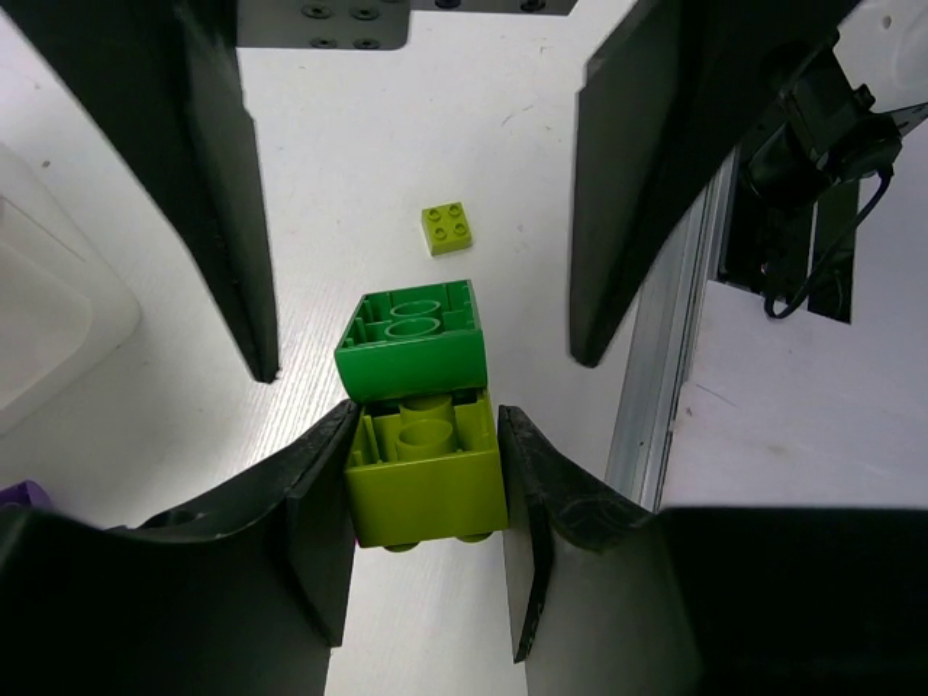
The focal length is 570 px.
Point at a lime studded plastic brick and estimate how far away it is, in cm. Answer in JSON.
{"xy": [445, 225], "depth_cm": 43.5}
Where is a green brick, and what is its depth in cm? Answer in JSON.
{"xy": [413, 340], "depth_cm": 12.3}
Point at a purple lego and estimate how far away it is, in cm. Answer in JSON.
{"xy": [26, 493], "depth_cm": 35.7}
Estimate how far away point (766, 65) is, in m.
0.089
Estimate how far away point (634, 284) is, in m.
0.125
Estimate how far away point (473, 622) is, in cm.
38.0
